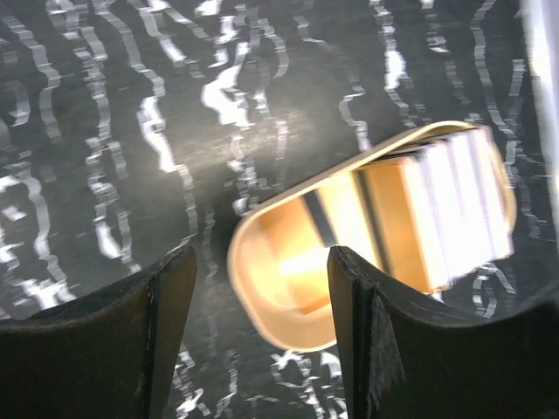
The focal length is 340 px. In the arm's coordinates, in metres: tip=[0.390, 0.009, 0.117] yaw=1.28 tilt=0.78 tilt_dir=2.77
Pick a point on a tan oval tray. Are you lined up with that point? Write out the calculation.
Tan oval tray: at (286, 303)
Going straight down, the gripper lands at: (254, 222)
Offset right in the image ~ 0.024 m
Offset up in the image ~ -0.060 m
Image right, in the arm's axes = (cos(yaw), sin(yaw)) = (cos(1.28), sin(1.28)) = (0.287, 0.958)
Image up, in the arm's axes = (-sin(yaw), cos(yaw)) = (-0.958, 0.287)
Move = offset right * image right + offset up * image up = 0.024 * (0.287, 0.958) + (-0.060) * (-0.958, 0.287) = (0.064, 0.006) m
New position = tip + move = (0.390, 0.009) + (0.064, 0.006) = (0.454, 0.015) m
Distance to move = sqrt(0.064**2 + 0.006**2) = 0.064 m
Lined up (within 0.02 m)? 0.064 >= 0.02, so no
